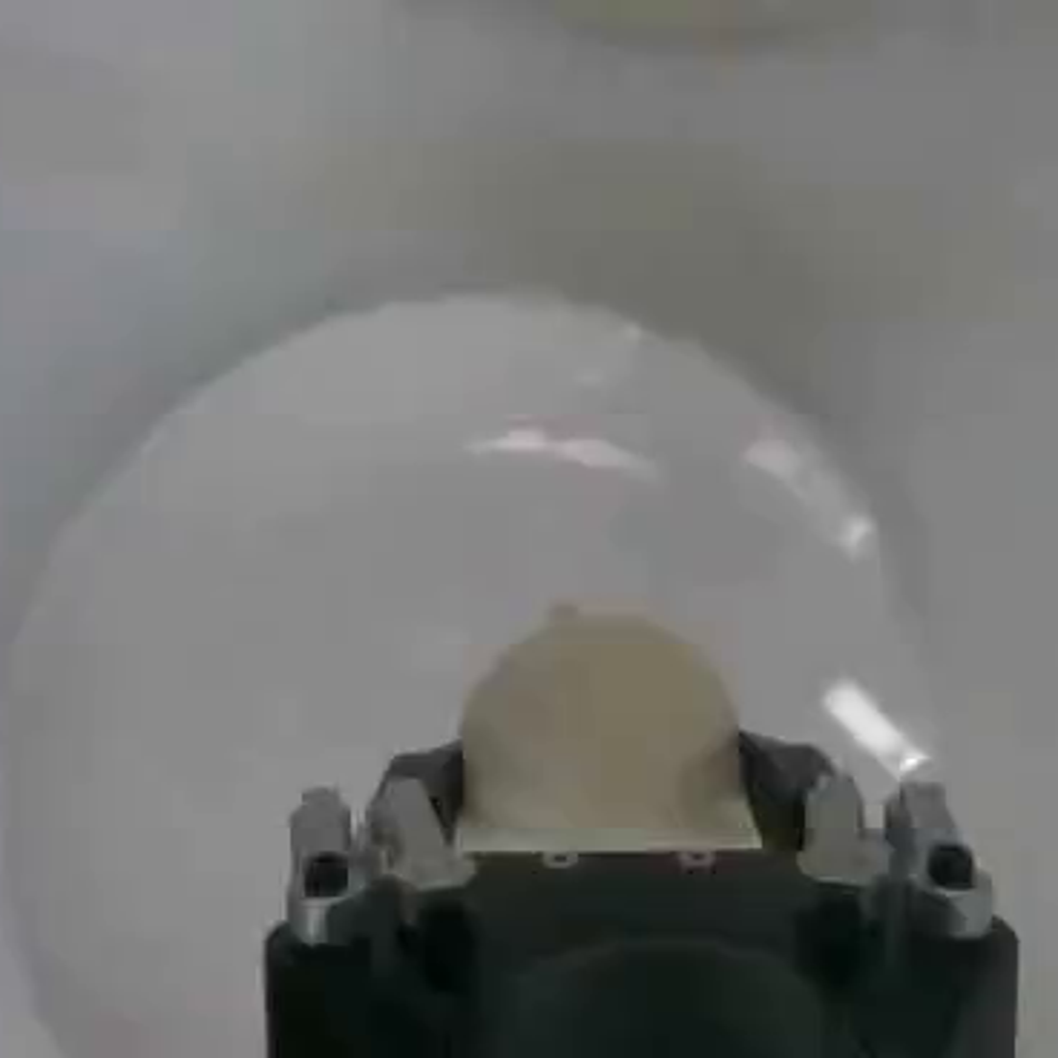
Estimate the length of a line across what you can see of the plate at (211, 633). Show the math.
Physical span ≈ 28.6 cm
Edges: (13, 806), (826, 463)
Span in the image = √((826 - 13)² + (806 - 463)²) = 882 px
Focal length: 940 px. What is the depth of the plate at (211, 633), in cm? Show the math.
Distance from the camera = focal length · physical span / span in the image = 940 · 28.6 / 882 = 30.5 cm
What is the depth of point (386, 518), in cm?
31.3
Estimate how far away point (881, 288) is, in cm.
36.5
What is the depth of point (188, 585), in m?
0.296
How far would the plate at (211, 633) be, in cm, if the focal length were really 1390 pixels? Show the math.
Distance from the camera = focal length · physical span / span in the image = 1390 · 28.6 / 882 = 45.1 cm
